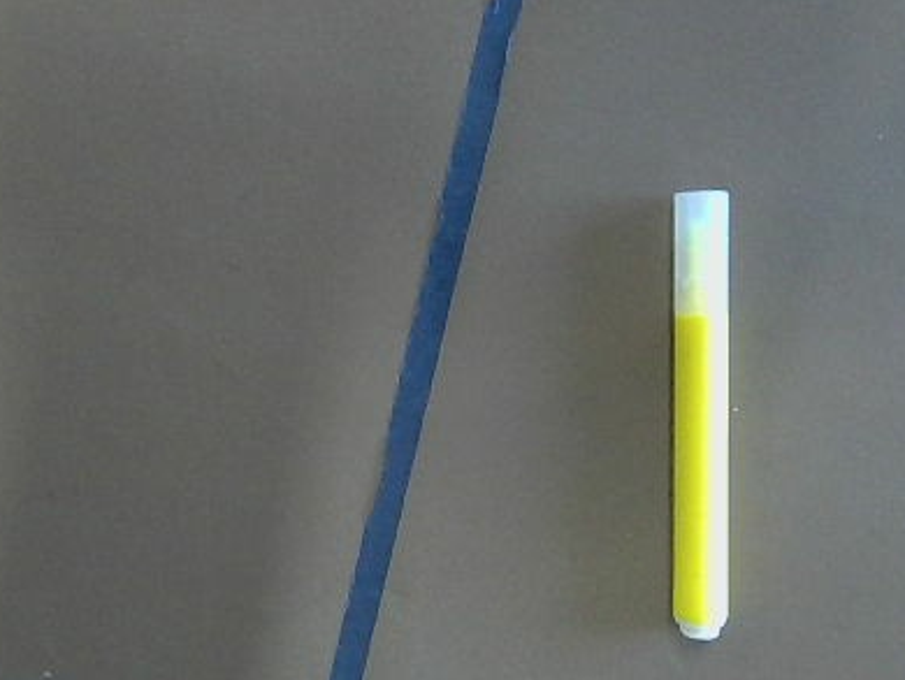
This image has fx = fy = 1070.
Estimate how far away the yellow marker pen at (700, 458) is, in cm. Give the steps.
Actual span ≈ 13.4 cm
Edges: (700, 191), (700, 639)
Span in the image = 639 − 191 = 448 px
Depth = focal length × actual span / span in the image = 1070 × 13.4 / 448 = 32.0 cm
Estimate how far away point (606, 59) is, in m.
0.313
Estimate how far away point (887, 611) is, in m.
0.330
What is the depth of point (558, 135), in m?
0.316
